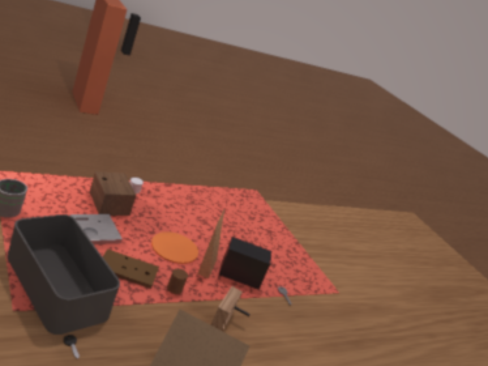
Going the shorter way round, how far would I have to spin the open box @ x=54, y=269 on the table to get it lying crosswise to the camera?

About 49°.

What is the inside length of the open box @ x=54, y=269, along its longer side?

About 0.20 meters.

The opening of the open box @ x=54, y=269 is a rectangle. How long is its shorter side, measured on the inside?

About 0.10 meters.

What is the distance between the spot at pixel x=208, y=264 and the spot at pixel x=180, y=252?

About 0.08 meters.

